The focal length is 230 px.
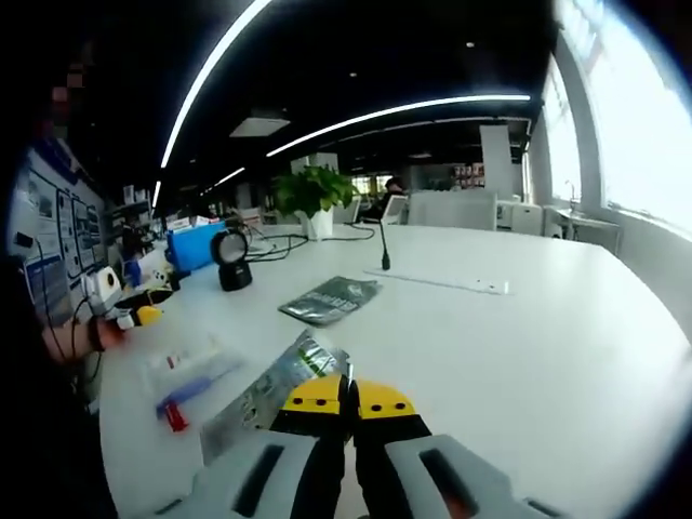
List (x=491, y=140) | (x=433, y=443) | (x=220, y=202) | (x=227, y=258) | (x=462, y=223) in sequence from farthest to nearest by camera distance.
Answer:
1. (x=220, y=202)
2. (x=491, y=140)
3. (x=462, y=223)
4. (x=227, y=258)
5. (x=433, y=443)

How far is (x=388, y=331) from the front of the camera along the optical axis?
0.935ft

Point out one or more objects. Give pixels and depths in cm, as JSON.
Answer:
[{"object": "white table", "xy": [518, 336], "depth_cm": 22.7}]

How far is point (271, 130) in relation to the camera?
3.68 meters

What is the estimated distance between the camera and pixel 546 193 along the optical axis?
299.0 cm

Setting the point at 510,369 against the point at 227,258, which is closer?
the point at 510,369

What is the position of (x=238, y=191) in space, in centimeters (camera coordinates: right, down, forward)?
(-333.2, -204.1, 540.4)

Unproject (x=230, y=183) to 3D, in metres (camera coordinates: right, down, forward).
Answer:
(-3.559, -2.291, 5.286)

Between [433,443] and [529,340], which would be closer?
[433,443]

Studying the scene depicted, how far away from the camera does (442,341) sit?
250 mm

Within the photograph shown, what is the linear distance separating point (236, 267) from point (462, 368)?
474mm

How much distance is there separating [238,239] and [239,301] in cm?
14.6

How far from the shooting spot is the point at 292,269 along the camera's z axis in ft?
1.86

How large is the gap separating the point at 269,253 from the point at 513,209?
106.25 inches

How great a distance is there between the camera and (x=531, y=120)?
3079mm

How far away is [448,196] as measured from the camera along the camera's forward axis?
1.03 metres

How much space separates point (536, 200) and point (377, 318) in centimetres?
518.7

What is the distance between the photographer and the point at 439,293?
37.0cm
